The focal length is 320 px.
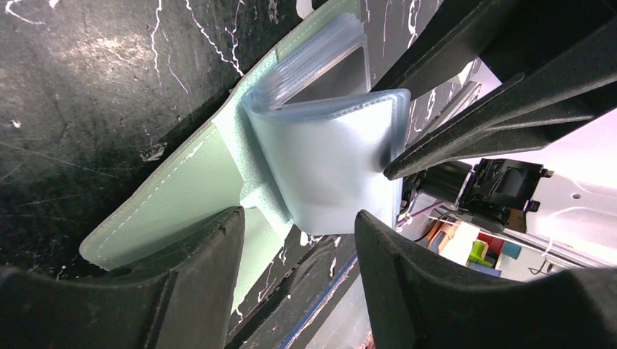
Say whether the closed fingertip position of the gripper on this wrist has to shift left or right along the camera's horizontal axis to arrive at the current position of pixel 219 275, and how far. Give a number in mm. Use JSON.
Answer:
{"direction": "left", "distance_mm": 26}

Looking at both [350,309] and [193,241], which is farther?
[350,309]

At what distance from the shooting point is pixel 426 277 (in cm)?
6.8

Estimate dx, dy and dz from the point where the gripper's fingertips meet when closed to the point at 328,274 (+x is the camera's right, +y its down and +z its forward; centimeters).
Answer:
(2.8, 8.1, 17.0)

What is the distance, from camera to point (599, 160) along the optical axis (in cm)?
55.7

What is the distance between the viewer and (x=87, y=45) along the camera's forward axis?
7.9 cm

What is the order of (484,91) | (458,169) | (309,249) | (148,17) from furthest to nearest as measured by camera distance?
1. (484,91)
2. (458,169)
3. (309,249)
4. (148,17)

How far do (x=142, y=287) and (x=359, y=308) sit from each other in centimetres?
49.0

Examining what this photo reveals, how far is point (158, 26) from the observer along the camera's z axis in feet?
0.300

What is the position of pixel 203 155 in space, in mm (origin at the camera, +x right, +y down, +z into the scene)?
(-38, -8, 122)

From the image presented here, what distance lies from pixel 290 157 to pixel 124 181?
6.1 cm

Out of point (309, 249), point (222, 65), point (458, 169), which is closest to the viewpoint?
point (222, 65)

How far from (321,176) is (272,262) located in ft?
0.314

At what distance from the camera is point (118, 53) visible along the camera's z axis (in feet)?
0.281

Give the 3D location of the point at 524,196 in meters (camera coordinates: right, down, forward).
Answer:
(0.261, 0.022, 0.365)

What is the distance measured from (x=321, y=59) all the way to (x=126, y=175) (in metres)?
0.090

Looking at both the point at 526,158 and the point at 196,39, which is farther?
the point at 526,158

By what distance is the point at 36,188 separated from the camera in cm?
8.2

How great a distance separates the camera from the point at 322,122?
0.376ft

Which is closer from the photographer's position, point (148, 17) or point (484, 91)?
point (148, 17)

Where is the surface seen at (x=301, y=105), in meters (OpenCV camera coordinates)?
(0.000, -0.028, 0.121)

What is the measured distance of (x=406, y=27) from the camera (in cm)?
23.6

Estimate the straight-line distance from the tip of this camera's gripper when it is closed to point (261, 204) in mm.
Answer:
25

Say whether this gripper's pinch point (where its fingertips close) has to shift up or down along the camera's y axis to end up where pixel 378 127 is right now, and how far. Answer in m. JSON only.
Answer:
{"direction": "up", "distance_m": 0.037}

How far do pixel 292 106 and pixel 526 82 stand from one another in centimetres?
7.9

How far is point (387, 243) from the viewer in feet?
0.320

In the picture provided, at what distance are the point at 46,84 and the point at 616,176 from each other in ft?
2.556
